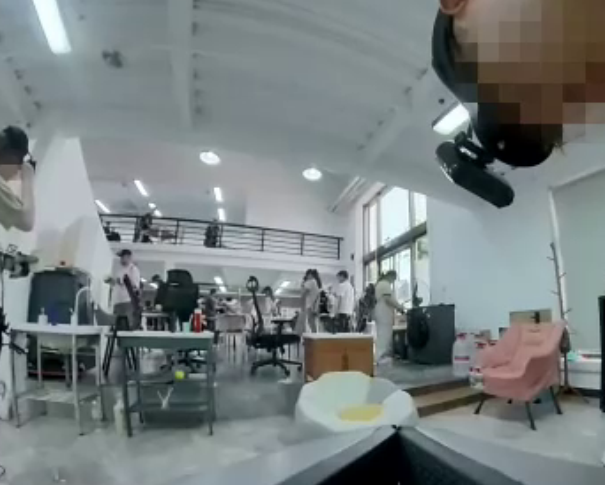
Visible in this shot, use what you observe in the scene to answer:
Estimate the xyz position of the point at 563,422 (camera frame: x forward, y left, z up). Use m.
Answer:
(1.129, -2.007, -1.418)

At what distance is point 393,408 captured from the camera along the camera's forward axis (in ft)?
5.214

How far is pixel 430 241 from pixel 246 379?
3.610 metres

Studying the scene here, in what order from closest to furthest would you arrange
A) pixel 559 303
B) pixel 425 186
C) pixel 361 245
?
1. pixel 559 303
2. pixel 425 186
3. pixel 361 245

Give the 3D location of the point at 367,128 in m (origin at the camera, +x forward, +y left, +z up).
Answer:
(2.831, -0.631, 1.254)

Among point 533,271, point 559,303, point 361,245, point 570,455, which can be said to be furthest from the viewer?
point 361,245

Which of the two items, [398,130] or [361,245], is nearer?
[398,130]

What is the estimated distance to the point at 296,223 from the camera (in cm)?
562.5

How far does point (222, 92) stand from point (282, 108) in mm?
587

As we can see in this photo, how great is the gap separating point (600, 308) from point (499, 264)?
1.678 metres

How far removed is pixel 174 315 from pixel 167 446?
118.4 centimetres

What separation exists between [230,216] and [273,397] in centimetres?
396.0

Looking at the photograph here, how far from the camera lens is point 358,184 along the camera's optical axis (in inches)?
212.92

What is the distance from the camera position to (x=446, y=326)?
10.475 ft

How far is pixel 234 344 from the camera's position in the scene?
4645 millimetres

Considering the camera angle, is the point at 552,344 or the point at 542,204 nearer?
the point at 552,344

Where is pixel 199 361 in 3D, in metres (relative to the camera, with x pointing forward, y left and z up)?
(3.272, 1.374, -1.424)

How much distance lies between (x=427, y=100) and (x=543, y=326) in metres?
2.400

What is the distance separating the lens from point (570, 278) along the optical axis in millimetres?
2016

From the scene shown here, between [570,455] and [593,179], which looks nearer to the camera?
[570,455]

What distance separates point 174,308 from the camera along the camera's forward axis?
9.191 feet

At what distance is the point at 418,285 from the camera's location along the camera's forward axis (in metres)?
4.533

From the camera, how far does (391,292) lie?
144.28 inches
